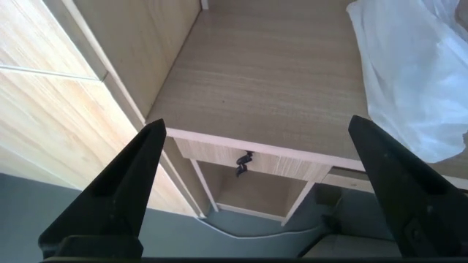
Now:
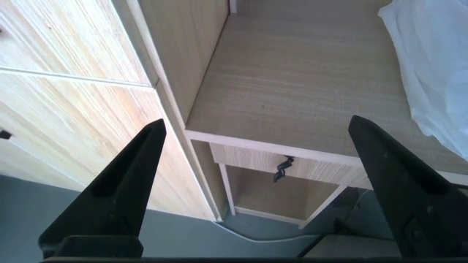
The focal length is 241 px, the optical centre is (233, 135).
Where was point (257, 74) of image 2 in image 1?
[220, 69]
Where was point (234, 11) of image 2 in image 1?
[206, 7]
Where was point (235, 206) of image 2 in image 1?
[217, 202]
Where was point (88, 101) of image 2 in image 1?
[44, 94]
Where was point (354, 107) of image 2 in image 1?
[313, 102]
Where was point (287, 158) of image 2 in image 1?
[246, 152]
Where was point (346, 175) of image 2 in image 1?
[308, 171]
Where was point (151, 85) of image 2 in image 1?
[98, 78]
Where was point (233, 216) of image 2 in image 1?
[216, 213]
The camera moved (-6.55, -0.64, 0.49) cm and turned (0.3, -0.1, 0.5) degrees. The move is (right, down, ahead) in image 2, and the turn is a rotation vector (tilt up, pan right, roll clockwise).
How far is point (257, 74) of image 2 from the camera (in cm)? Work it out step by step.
Same point in image 1: (220, 69)
Lens distortion: small
With the camera's turn undone = (220, 69) rotated by (-0.3, 0.1, -0.5) degrees = (220, 70)
Disparity in x = 220 - 257 = -37 px
Pixels from centre = 220 - 233 = -13 px
Depth = (focal length · move right - pixels from centre · move ahead) / disparity = (241 · (-6.55) - (-13) · 0.49) / (-37) = (-1578.55 - (-6.37)) / (-37) = -1572.18 / (-37) = 42.5 cm
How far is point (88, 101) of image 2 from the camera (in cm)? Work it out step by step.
Same point in image 1: (44, 94)
Lens distortion: small
With the camera's turn undone = (44, 94) rotated by (-0.3, 0.1, -0.5) degrees = (44, 97)
Disparity in x = 44 - 88 = -44 px
Pixels from centre = 44 - 233 = -189 px
Depth = (focal length · move right - pixels from centre · move ahead) / disparity = (241 · (-6.55) - (-189) · 0.49) / (-44) = (-1578.55 - (-92.61)) / (-44) = -1485.94 / (-44) = 33.8 cm
